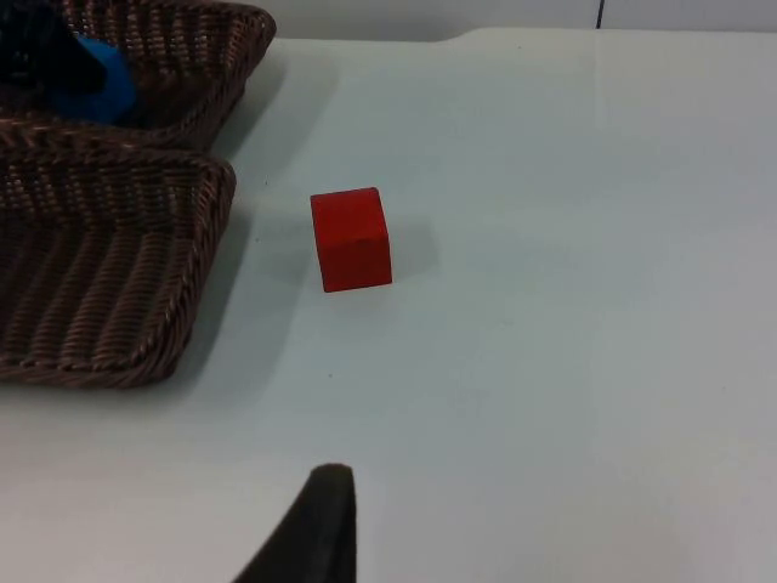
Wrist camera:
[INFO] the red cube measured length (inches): 2.6
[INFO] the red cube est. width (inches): 1.8
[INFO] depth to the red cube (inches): 18.8
